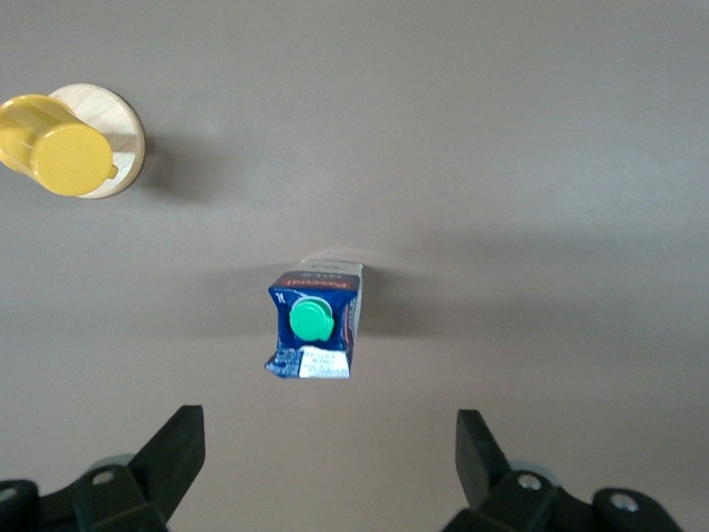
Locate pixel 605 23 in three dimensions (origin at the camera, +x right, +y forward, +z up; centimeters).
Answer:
(28.2, 48.5, 28.2)

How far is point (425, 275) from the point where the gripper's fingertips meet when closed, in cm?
38.1

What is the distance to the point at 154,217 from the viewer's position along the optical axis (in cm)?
52.6

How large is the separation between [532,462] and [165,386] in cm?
49.0

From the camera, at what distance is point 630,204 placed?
0.512 meters

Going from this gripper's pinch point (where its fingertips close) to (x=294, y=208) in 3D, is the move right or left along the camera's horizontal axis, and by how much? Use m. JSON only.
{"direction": "left", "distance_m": 0.067}

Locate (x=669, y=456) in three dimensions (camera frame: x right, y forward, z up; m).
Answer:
(0.405, 0.554, -0.241)

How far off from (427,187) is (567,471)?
0.414 meters

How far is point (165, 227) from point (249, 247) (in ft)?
0.351

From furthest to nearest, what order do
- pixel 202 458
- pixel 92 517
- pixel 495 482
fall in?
pixel 202 458, pixel 495 482, pixel 92 517

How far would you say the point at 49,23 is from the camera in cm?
49.5

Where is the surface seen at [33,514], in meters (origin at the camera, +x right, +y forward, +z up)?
(-0.073, 0.096, -0.055)

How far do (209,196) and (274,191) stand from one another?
0.079 m

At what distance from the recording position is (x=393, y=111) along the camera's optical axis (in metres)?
0.503

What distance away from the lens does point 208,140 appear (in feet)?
1.680

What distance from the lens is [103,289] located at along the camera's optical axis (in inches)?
21.24

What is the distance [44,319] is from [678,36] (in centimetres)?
83.6

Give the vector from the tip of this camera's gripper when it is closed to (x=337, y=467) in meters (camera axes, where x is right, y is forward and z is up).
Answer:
(-0.017, 0.403, -0.198)

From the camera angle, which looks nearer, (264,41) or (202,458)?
(202,458)

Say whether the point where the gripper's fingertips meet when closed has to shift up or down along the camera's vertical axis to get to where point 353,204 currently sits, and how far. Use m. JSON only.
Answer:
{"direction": "up", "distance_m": 0.142}

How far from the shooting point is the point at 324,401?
21.85 inches

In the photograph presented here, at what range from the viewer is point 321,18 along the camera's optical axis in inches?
19.31

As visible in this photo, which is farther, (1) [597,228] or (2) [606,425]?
(2) [606,425]

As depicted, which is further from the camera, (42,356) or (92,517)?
(42,356)

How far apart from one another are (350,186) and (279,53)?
17.4 centimetres

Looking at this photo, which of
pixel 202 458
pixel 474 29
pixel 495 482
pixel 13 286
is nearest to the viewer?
pixel 495 482

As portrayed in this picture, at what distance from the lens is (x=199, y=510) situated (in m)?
0.581
